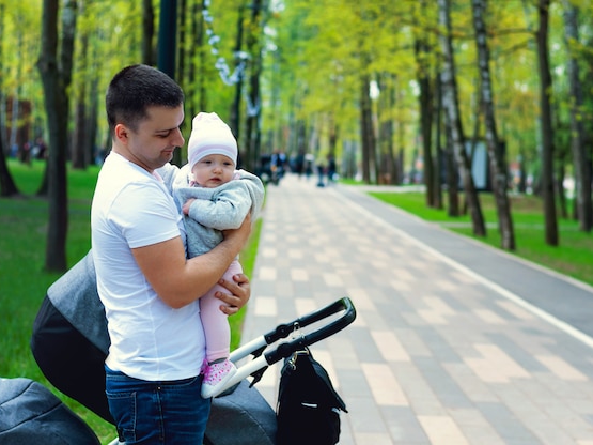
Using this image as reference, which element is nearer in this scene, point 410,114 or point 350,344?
point 350,344

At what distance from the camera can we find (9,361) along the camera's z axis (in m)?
6.93

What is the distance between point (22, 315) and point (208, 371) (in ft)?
21.2

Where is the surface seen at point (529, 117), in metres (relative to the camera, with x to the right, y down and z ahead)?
(11.28, -5.10, 45.76)

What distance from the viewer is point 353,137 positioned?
218 ft

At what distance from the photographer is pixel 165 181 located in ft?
9.81

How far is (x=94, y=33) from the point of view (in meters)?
41.8

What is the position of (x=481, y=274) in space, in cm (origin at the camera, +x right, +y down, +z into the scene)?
(276, 77, 1412)

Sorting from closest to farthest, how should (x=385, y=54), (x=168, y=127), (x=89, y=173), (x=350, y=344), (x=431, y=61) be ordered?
(x=168, y=127) < (x=350, y=344) < (x=431, y=61) < (x=385, y=54) < (x=89, y=173)

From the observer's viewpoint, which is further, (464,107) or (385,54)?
(464,107)

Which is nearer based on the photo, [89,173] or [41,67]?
[41,67]

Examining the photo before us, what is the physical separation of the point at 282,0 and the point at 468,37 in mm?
28530

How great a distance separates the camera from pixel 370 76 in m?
44.4

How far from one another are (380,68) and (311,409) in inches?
1091

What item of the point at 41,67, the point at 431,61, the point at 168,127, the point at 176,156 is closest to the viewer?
the point at 168,127

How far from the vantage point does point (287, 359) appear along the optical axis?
9.79 ft

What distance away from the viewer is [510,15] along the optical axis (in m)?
26.2

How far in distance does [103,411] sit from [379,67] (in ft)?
89.7

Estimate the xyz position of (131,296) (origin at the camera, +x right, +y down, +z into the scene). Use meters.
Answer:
(-0.45, 0.20, 2.57)

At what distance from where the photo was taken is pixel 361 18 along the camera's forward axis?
972 inches

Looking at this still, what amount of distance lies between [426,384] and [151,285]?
4915 millimetres

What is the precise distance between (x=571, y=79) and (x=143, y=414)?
24760 mm

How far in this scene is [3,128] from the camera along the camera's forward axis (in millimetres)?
54993
